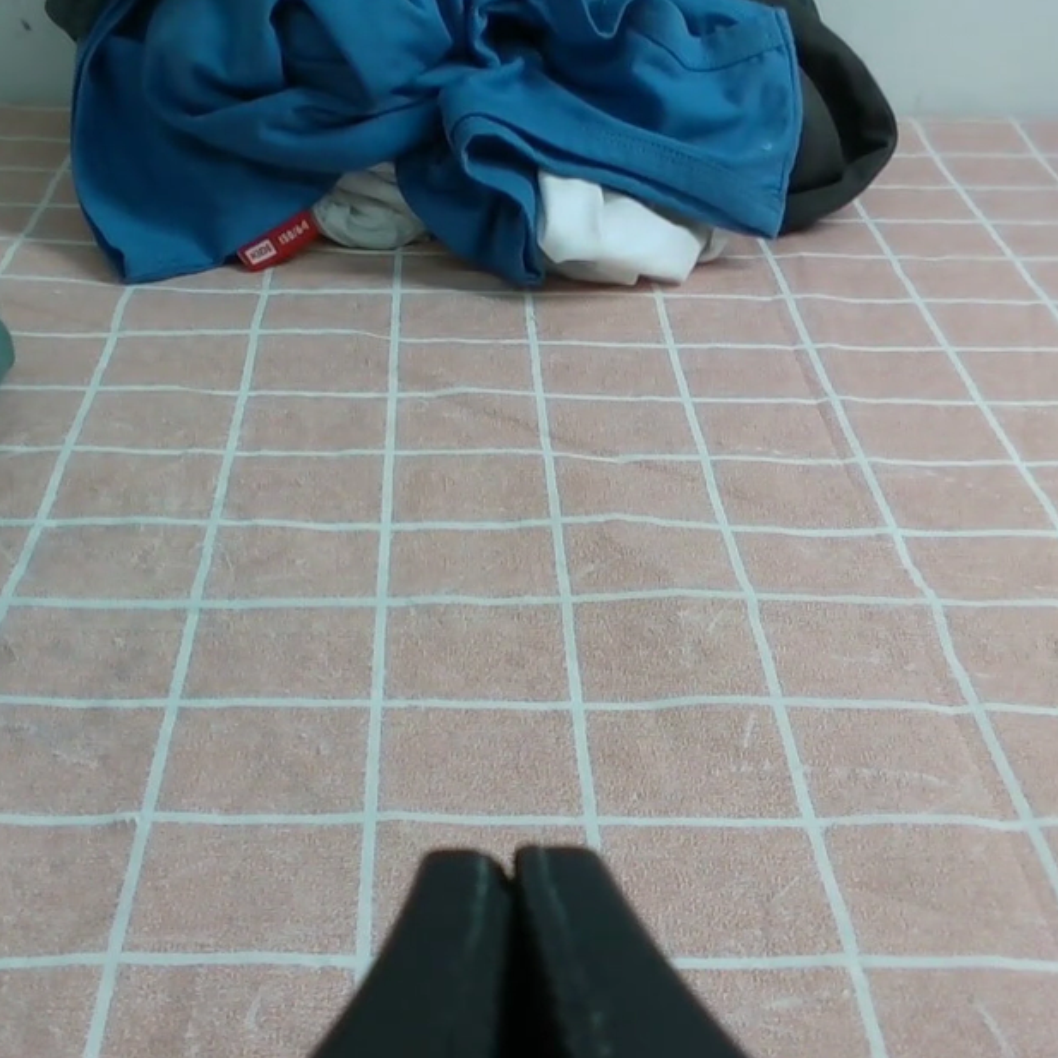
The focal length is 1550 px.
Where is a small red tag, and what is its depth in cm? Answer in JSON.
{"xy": [273, 249], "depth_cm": 58.9}
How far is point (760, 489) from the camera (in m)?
0.46
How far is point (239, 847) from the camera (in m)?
0.33
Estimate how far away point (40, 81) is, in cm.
74.3
